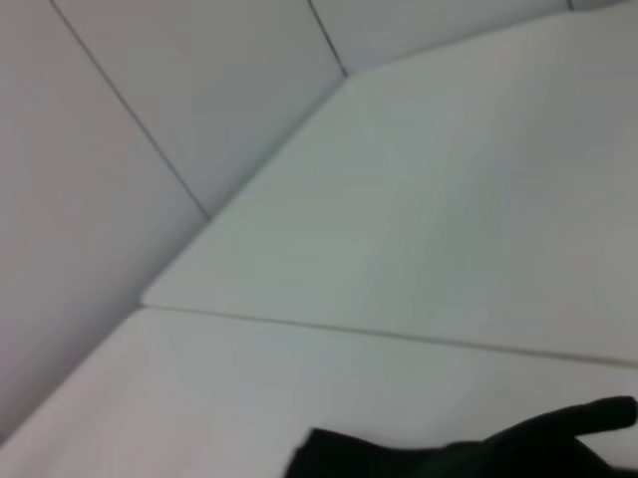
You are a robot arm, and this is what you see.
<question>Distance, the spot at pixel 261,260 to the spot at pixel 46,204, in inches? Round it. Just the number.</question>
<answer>12</answer>
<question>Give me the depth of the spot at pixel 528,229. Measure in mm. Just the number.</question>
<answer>518</answer>
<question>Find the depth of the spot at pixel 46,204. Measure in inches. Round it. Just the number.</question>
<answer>31</answer>
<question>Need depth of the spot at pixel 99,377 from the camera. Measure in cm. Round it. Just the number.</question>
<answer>71</answer>
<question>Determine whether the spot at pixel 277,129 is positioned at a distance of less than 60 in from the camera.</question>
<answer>Yes.</answer>
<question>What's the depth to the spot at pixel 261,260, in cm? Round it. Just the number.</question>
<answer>73</answer>
